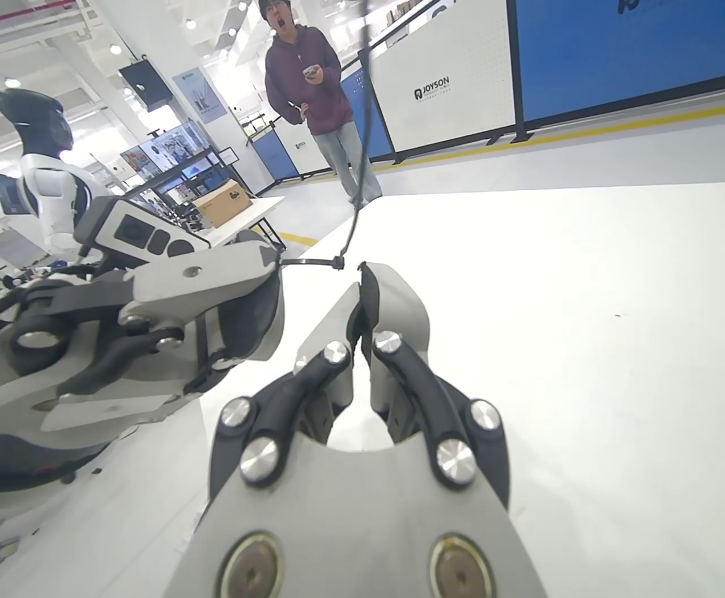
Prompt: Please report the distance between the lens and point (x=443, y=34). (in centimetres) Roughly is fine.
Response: about 191 cm

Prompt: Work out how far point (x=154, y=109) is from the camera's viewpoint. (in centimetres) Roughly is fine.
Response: about 401 cm

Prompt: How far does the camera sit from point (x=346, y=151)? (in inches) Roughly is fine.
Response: about 81 in

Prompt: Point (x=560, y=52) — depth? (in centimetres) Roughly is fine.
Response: about 158 cm

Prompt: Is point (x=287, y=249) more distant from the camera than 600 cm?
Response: no

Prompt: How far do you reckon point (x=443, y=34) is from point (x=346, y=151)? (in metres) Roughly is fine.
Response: about 1.10 m

